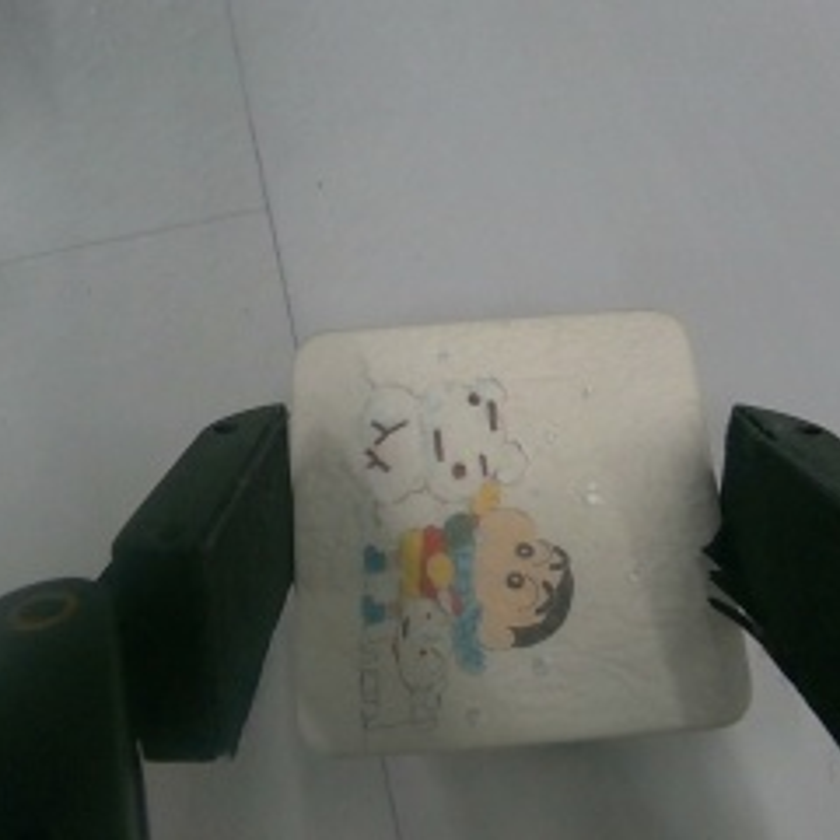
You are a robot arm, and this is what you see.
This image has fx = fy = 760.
The breadth of the cartoon tile is about 4.8 cm.
Along the camera's viewing axis, the cartoon tile is 8.2 cm out.
